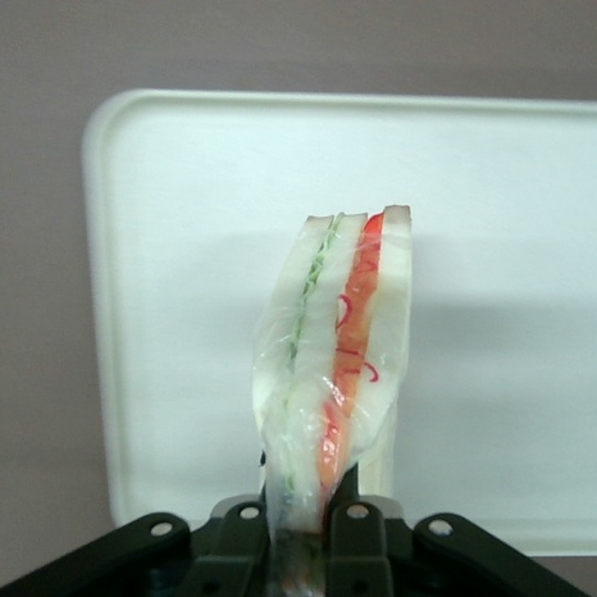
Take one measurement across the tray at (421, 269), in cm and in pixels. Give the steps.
Physical size ≈ 24.7 cm
Endpoints: (414, 519), (427, 99)
Size in the image = √((427 - 414)² + (519 - 99)²) = 420 px
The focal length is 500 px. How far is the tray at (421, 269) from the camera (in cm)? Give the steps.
Depth = focal length × physical size / size in the image = 500 × 24.7 / 420 = 29.4 cm
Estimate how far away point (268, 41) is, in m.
0.261
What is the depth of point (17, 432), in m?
0.294
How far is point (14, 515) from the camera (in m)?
0.303
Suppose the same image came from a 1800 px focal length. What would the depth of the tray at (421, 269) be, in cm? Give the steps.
Depth = focal length × physical size / size in the image = 1800 × 24.7 / 420 = 105.9 cm
